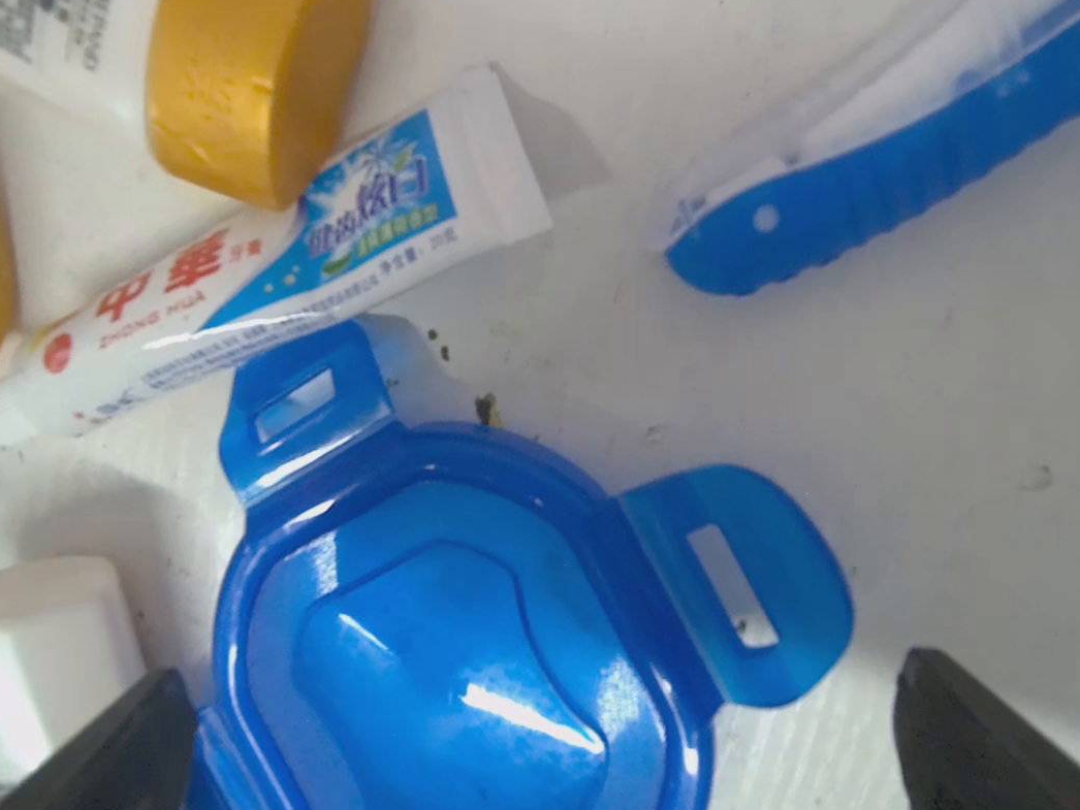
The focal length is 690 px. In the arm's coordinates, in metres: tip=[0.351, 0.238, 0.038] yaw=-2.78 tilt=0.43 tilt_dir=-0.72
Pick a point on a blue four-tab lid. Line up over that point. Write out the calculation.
Blue four-tab lid: at (453, 667)
Spot straight below the gripper: (523, 645)
Offset right in the image ≈ -0.011 m
Offset up in the image ≈ -0.004 m
Image right, in the arm's axes = (cos(yaw), sin(yaw)) = (cos(-2.78), sin(-2.78)) = (-0.935, -0.354)
Image up, in the arm's axes = (-sin(yaw), cos(yaw)) = (0.354, -0.935)
Move = offset right × image right + offset up × image up = -0.011 × (-0.935, -0.354) + (-0.004) × (0.354, -0.935) = (0.009, 0.008) m
Target = tip + move = (0.351, 0.238) + (0.009, 0.008) = (0.360, 0.246) m
Length of the move = √(0.009² + 0.008²) = 0.012 m
Lined up already (within 0.02 m)? 0.012 < 0.02, so yes
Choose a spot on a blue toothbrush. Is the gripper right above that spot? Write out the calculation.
Blue toothbrush: at (1068, 89)
Spot straight below the gripper: (523, 645)
Offset right in the image ≈ 0.066 m
Offset up in the image ≈ 0.076 m
Image right, in the arm's axes = (cos(yaw), sin(yaw)) = (cos(-2.78), sin(-2.78)) = (-0.935, -0.354)
Image up, in the arm's axes = (-sin(yaw), cos(yaw)) = (0.354, -0.935)
Move = offset right × image right + offset up × image up = 0.066 × (-0.935, -0.354) + 0.076 × (0.354, -0.935) = (-0.035, -0.094) m
Target = tip + move = (0.351, 0.238) + (-0.035, -0.094) = (0.316, 0.144) m
Length of the move = √((-0.035)² + (-0.094)²) = 0.100 m
Lined up (within 0.02 m)? 0.100 ≥ 0.02, so no
